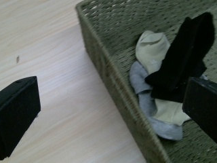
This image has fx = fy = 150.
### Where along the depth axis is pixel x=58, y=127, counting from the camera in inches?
10.6in from the camera.

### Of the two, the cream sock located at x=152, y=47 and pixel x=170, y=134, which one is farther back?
the cream sock located at x=152, y=47

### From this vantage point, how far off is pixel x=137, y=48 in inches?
Its depth is about 11.2in.

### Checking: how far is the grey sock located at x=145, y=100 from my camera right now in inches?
Somewhere near 10.6in.

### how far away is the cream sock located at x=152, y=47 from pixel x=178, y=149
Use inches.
I'd say 7.5in.

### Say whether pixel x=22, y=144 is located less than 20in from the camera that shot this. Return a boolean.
true

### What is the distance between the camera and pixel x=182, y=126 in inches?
I'd estimate 10.2in.

